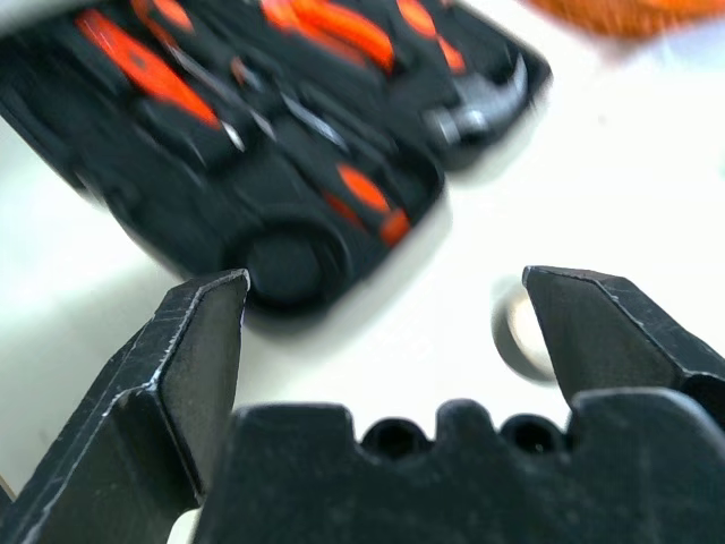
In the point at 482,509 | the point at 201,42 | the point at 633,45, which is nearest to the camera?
the point at 482,509

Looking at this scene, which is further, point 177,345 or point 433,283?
point 433,283

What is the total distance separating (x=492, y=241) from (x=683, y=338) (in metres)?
0.20

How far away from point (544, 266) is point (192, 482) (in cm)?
8.7

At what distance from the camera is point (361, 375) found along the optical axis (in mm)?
208

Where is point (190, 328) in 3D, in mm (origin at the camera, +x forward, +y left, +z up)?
(70, 26, -9)

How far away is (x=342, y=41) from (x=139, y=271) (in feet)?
0.63

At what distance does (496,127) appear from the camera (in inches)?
11.15

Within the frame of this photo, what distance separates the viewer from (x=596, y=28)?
37.3cm

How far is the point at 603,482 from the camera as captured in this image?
49 mm

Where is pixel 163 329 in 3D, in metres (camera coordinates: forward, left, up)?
(0.069, 0.030, -0.009)

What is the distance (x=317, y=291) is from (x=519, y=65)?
0.723 feet

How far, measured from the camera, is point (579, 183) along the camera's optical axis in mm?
304

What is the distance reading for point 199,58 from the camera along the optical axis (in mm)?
262

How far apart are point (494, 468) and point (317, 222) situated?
179 millimetres

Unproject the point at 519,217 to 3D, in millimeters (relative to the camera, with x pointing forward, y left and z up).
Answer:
(277, -99, 32)

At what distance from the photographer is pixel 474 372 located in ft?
0.72

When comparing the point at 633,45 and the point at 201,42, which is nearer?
the point at 201,42

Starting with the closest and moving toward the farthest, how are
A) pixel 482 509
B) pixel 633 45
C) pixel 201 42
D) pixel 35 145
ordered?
1. pixel 482 509
2. pixel 35 145
3. pixel 201 42
4. pixel 633 45

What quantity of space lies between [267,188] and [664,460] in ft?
0.66

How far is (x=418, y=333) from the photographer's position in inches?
8.83

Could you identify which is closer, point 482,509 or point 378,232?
point 482,509

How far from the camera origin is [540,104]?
0.34 metres
